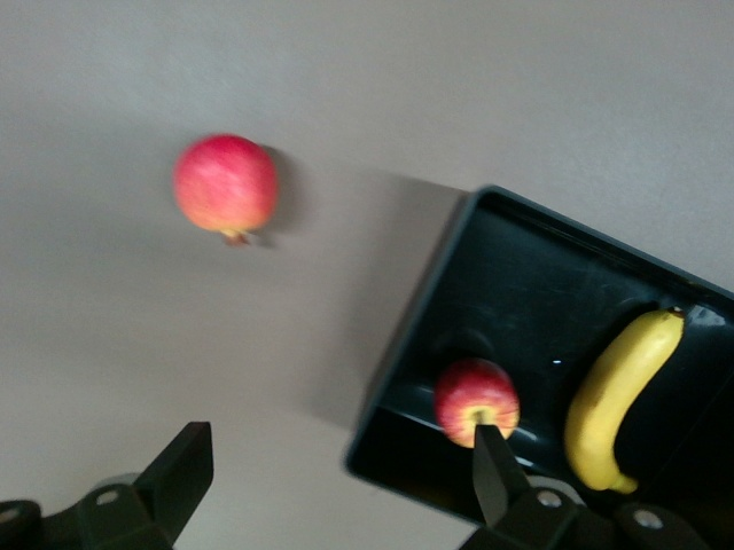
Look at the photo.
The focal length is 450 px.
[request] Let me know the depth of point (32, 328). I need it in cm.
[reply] approx. 44.0 cm
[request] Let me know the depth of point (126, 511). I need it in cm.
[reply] approx. 9.9 cm
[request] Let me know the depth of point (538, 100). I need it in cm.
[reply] approx. 35.7 cm
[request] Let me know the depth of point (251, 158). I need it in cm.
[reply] approx. 32.8 cm
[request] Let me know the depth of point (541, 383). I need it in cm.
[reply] approx. 41.9 cm
